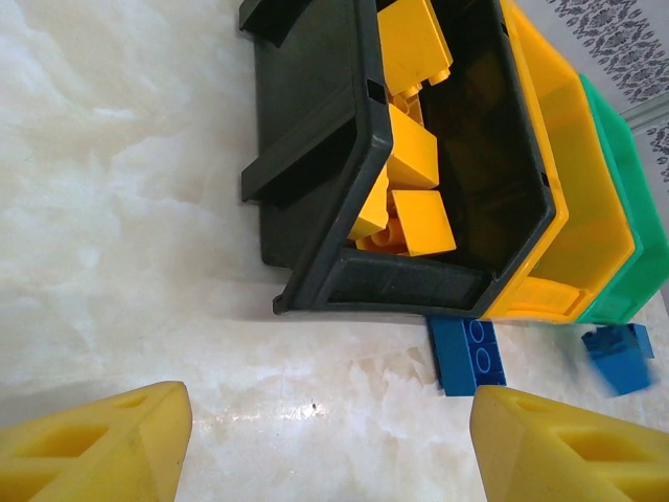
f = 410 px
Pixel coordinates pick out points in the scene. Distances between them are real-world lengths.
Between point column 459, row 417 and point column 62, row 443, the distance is 8.1 inches.
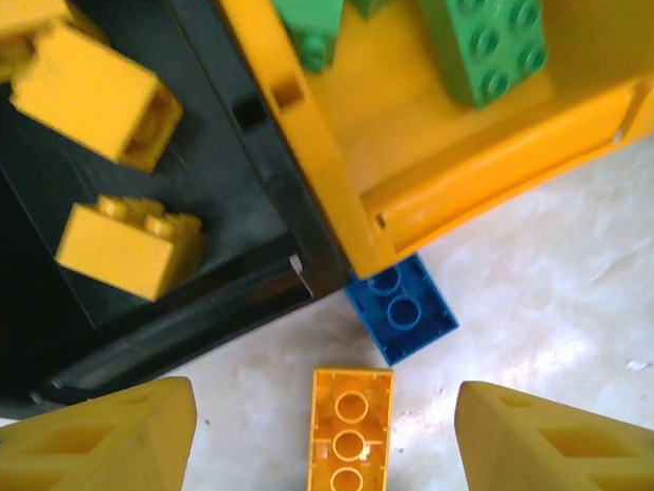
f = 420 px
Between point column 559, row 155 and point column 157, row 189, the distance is 6.0 inches.
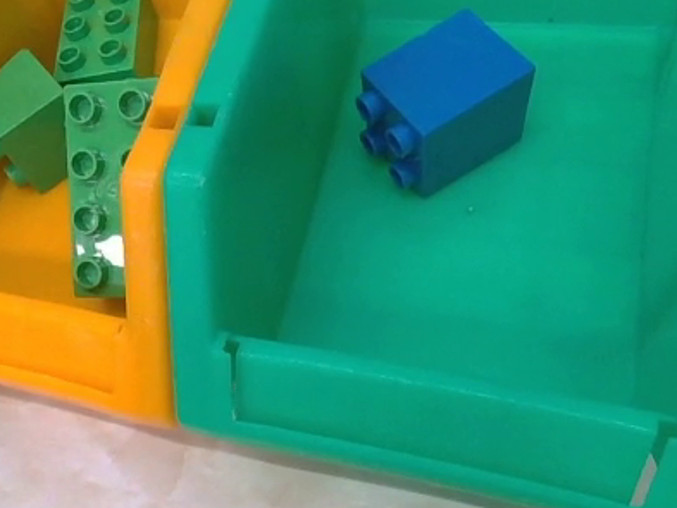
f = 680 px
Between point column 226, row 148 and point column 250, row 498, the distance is 3.9 inches.
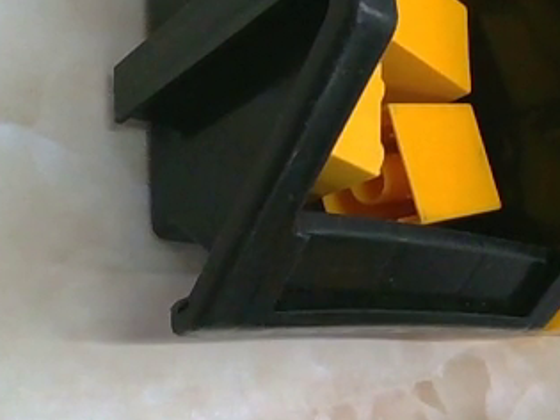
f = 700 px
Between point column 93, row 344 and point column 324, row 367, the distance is 2.6 inches.
